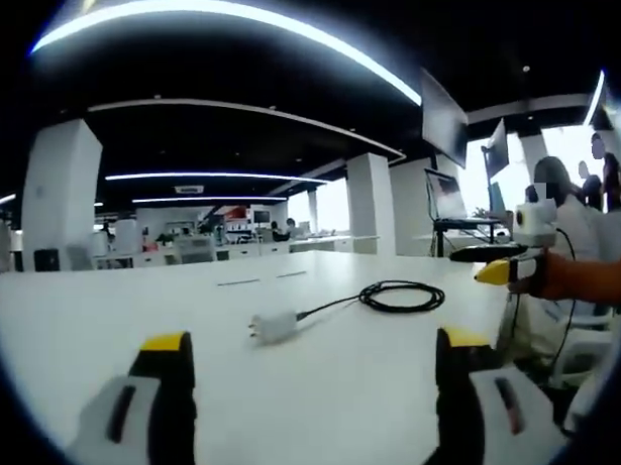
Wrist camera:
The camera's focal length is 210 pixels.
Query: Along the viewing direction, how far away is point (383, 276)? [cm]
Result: Approximately 54.5 centimeters
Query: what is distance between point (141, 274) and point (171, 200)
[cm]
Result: Approximately 585.5 centimeters
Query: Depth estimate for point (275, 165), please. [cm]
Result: Approximately 514.8 centimeters
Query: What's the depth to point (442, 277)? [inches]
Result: Approximately 17.5 inches
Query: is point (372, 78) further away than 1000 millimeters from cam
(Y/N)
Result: Y
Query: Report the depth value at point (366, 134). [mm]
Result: Approximately 3862 millimeters
